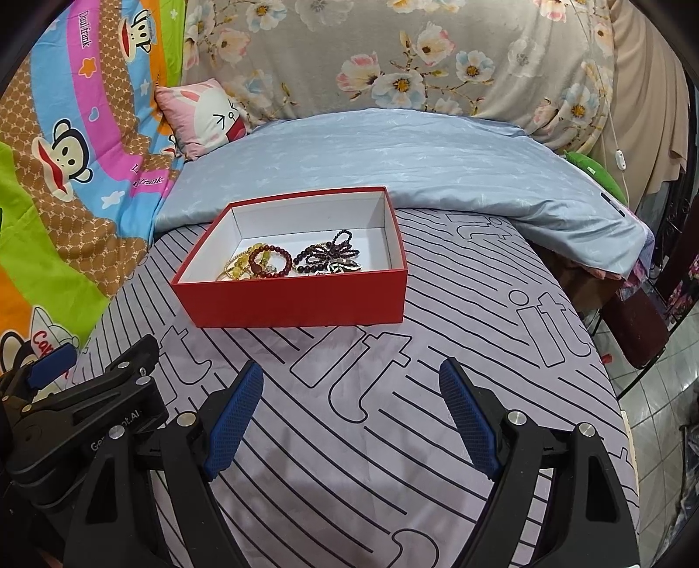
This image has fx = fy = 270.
### Ranking the spot at 529,93 and the spot at 538,339 by distance from the camera, which comes out farther?
A) the spot at 538,339
B) the spot at 529,93
B

### the camera and the spot at 178,386 more than 400 millimeters apart?
A) No
B) Yes
A

### how far away is the spot at 448,298 from the spot at 543,199
A) 321 millimeters
B) 577 millimeters
C) 1865 millimeters
D) 1037 millimeters
A

### Seen from the camera, which is farther off, the spot at 448,298 or the spot at 408,239?
A) the spot at 448,298
B) the spot at 408,239
B

### Checking: how far is the spot at 378,239 from my camera right now?
A) 363 millimeters
B) 637 millimeters
A

